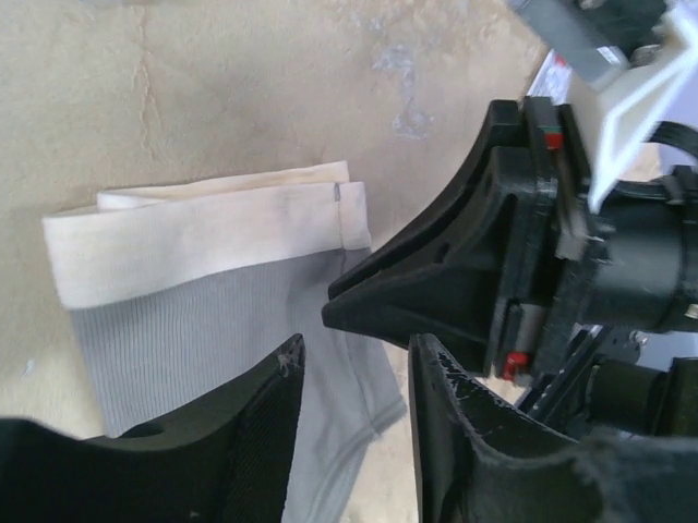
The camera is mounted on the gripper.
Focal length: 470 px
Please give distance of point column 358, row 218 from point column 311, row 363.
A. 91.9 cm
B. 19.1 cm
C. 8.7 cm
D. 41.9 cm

C. 8.7 cm

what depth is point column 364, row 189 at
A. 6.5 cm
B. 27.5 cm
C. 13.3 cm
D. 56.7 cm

B. 27.5 cm

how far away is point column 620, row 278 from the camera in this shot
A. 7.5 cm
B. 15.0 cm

B. 15.0 cm

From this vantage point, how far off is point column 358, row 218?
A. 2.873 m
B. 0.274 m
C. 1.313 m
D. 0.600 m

B. 0.274 m

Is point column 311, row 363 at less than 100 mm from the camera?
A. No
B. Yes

A. No

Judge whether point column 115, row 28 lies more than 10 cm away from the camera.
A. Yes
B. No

A. Yes

